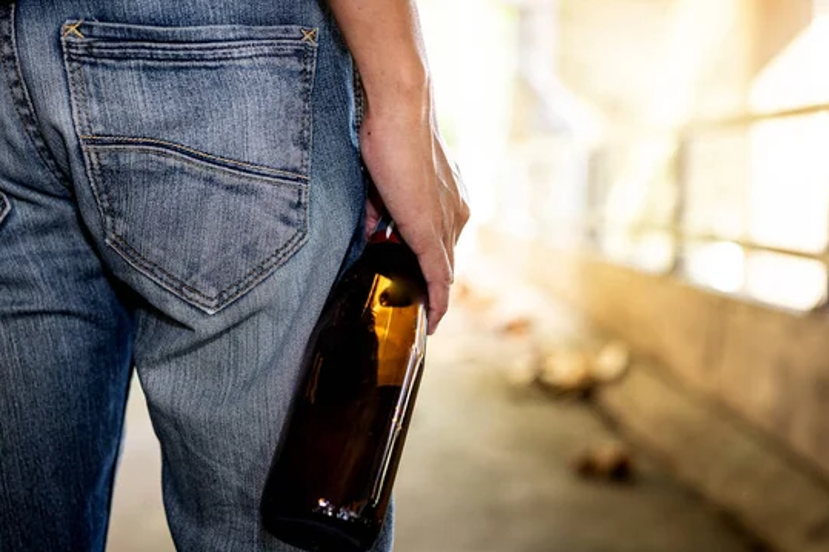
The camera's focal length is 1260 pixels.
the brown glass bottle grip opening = 7.0 cm.
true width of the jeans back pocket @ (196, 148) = 16.7 cm.
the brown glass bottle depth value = 79.3 cm.
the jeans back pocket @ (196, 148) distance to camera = 75.5 cm.
